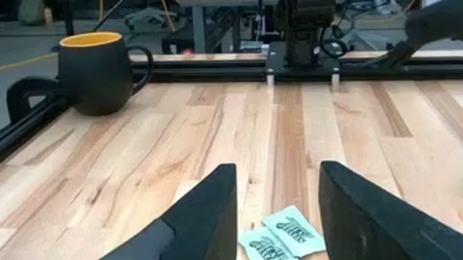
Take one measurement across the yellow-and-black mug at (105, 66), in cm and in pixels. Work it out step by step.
Actual size ≈ 12.1 cm
Edge pixels: (105, 32), (105, 114)
Size in the image = 114 - 32 = 82 px
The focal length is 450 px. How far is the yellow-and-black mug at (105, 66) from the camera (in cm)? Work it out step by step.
Distance from the camera = focal length × actual size / size in the image = 450 × 12.1 / 82 = 66.4 cm
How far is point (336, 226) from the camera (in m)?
0.092
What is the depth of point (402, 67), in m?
0.749
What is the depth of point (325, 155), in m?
0.504
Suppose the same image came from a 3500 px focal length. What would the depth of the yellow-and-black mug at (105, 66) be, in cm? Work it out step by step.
Distance from the camera = focal length × actual size / size in the image = 3500 × 12.1 / 82 = 516.5 cm
